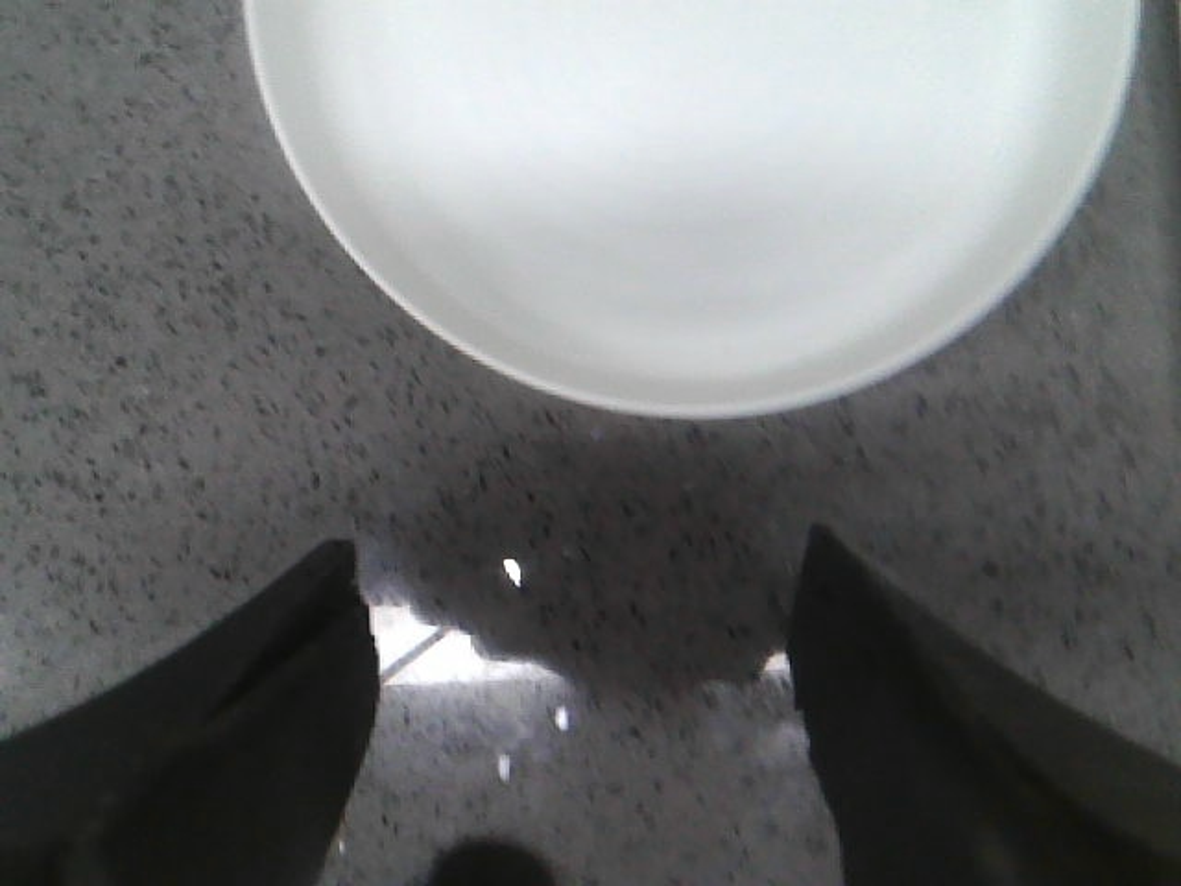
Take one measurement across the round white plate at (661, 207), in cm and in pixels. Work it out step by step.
Physical size ~ 15.2 cm
Edge pixels: (318, 208), (1073, 208)
Size in pixels = 1073 - 318 = 755 px
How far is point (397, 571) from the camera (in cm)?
20.2
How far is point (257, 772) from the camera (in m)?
0.080
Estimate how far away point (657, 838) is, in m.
0.193
